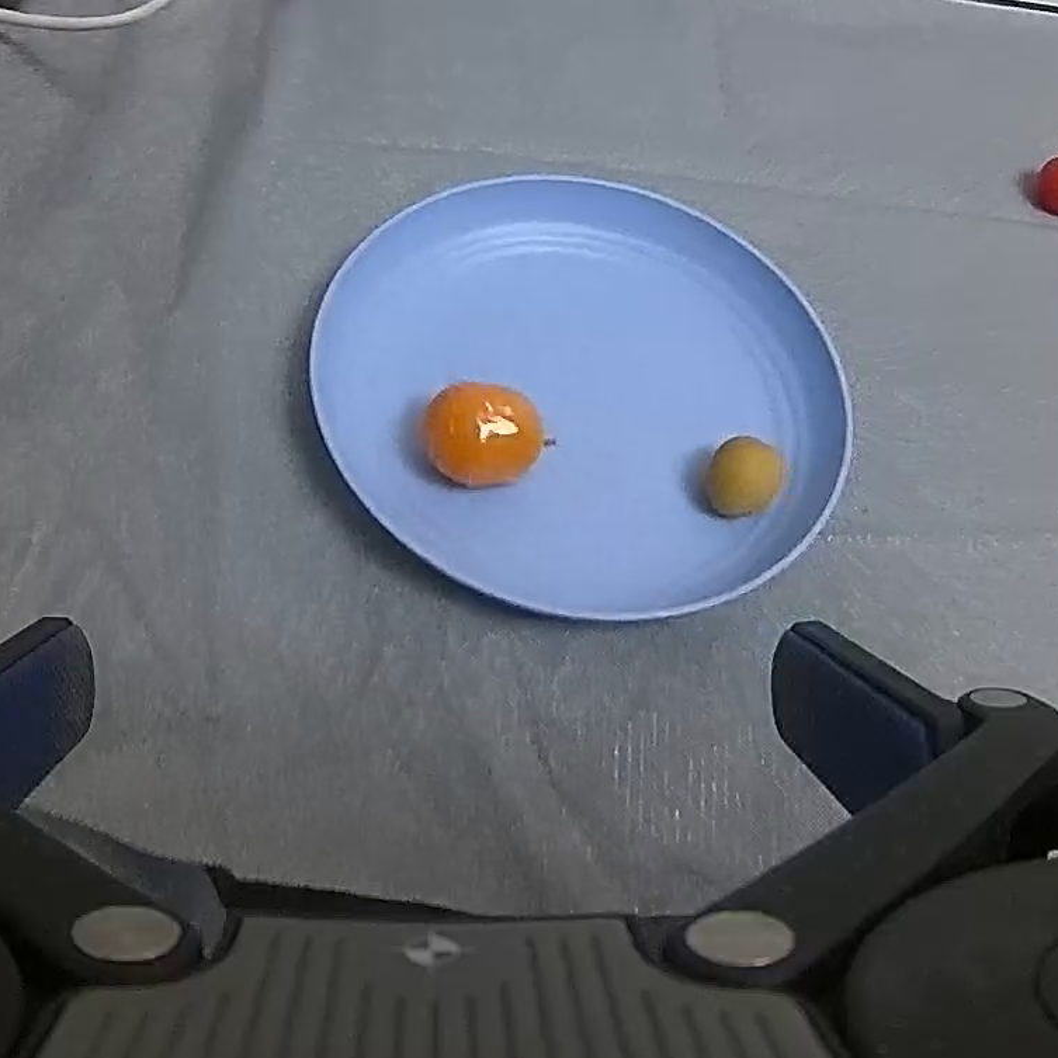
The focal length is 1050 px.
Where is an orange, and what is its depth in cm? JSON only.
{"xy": [481, 430], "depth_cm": 34.3}
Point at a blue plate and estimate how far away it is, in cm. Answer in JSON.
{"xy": [645, 329], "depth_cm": 40.6}
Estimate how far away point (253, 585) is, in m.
0.325
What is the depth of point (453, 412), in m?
0.345
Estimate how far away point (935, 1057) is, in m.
0.045
